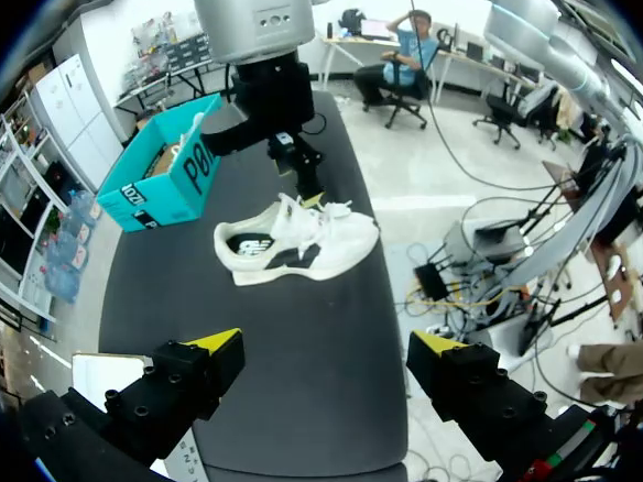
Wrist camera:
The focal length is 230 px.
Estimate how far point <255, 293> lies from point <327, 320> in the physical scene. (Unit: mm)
The distance from point <327, 320> to point <255, 293> is 140 mm.
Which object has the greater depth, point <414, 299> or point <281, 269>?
Seen from the camera, of point <414, 299> and point <281, 269> the further one is point <414, 299>.
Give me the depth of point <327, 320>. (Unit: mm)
The camera sees point <327, 320> at a depth of 380 mm.
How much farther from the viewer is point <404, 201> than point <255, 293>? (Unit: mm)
Measured from the camera, point <404, 201> sits behind point <255, 293> by 1073 mm.
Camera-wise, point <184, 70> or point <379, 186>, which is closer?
Between point <184, 70> and point <379, 186>, the one that comes first in depth is point <379, 186>.
